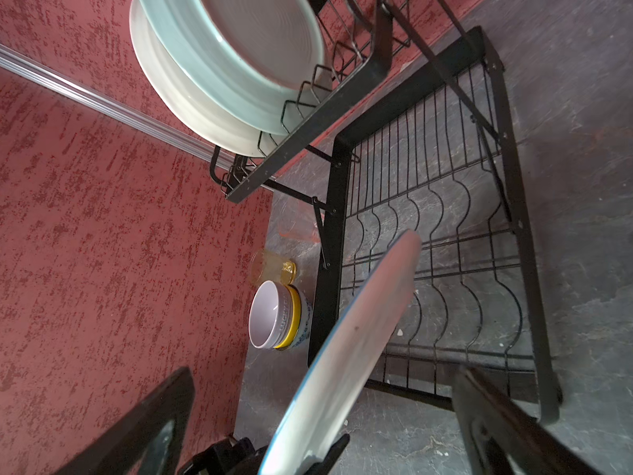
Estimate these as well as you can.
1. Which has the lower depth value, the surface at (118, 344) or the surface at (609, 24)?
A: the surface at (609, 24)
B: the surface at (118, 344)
A
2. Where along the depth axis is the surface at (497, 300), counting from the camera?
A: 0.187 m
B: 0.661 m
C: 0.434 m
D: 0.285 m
D
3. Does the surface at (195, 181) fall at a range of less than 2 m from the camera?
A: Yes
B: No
A
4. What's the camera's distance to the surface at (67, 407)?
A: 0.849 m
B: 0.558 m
B
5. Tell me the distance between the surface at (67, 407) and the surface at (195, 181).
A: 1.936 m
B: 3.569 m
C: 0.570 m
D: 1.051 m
C
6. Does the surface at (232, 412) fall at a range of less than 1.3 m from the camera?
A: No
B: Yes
B
